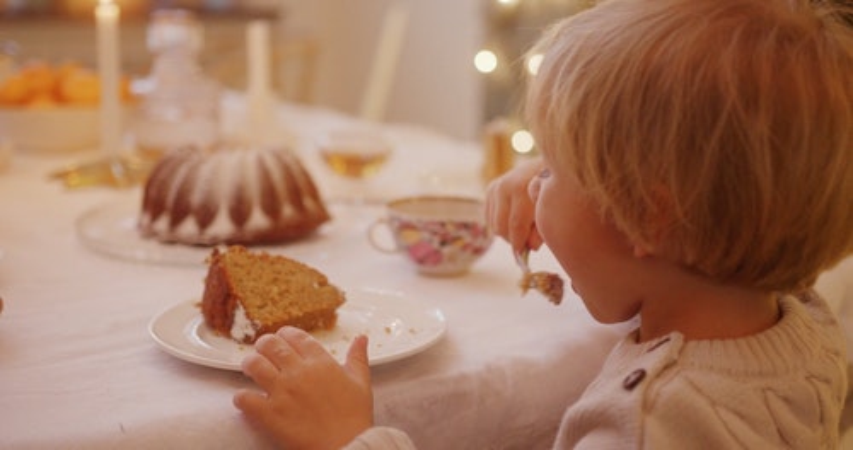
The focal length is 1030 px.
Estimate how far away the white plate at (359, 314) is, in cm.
96.4
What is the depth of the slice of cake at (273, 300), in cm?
96.1
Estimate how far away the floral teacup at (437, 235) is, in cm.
119.7
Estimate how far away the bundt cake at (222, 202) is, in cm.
131.2
